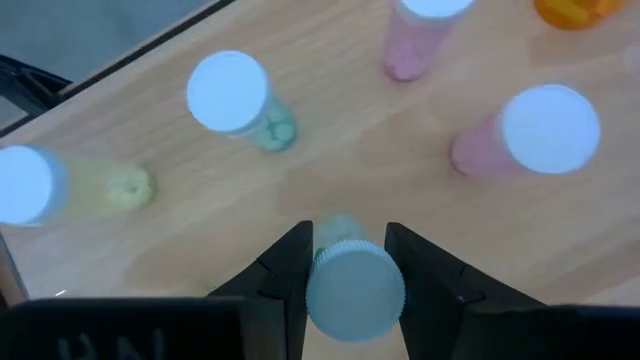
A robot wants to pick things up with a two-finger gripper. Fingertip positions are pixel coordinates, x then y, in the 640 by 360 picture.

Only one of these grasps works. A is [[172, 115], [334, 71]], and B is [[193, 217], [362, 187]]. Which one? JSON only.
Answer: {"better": "A", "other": "misses"}

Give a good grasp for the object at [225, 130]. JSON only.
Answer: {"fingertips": [[221, 162], [292, 65]]}

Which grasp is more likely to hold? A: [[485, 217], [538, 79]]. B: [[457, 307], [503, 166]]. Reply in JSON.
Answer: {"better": "A", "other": "finger_hits_object"}

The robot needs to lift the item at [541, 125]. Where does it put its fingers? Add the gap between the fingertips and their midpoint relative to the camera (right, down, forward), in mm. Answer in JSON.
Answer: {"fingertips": [[482, 83], [522, 206]], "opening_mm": 49, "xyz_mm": [68, -15, 122]}

